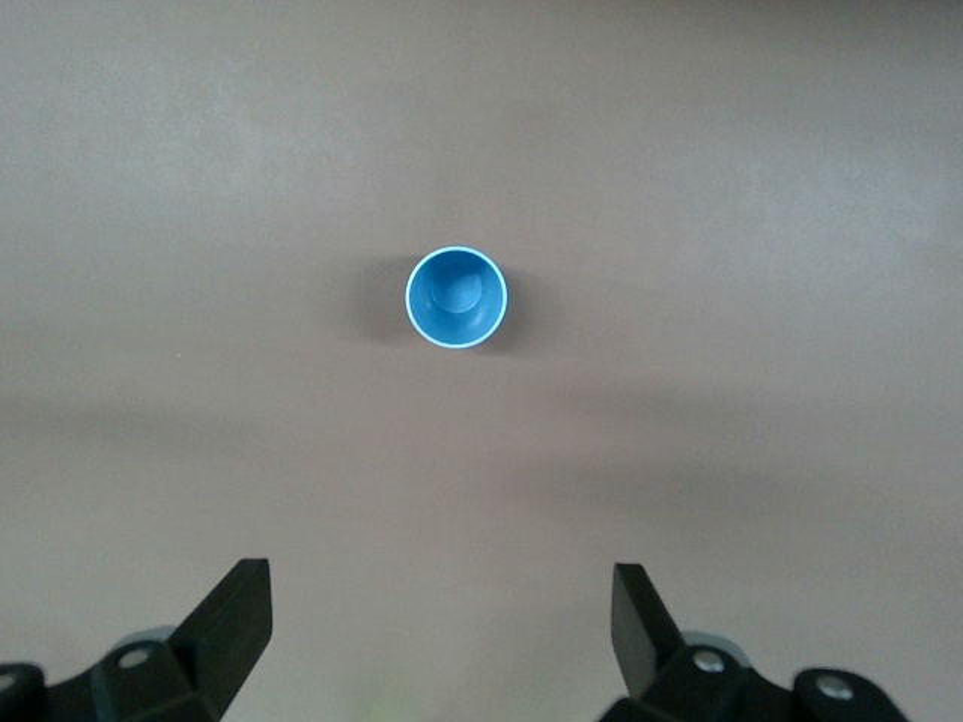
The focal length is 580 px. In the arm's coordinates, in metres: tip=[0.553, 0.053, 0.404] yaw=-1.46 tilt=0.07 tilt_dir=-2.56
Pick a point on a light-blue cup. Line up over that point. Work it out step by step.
Light-blue cup: at (456, 297)
Where the gripper would land: (456, 350)
Offset right in the image ≈ 0.002 m
Offset up in the image ≈ 0.051 m
Image right, in the arm's axes = (cos(yaw), sin(yaw)) = (cos(-1.46), sin(-1.46)) = (0.111, -0.994)
Image up, in the arm's axes = (-sin(yaw), cos(yaw)) = (0.994, 0.111)
Move = offset right × image right + offset up × image up = 0.002 × (0.111, -0.994) + 0.051 × (0.994, 0.111) = (0.051, 0.004) m
Target = tip + move = (0.553, 0.053) + (0.051, 0.004) = (0.604, 0.057) m
Distance to move = √(0.051² + 0.004²) = 0.051 m
Lined up to begin with (within 0.02 m)? 0.051 ≥ 0.02, so no
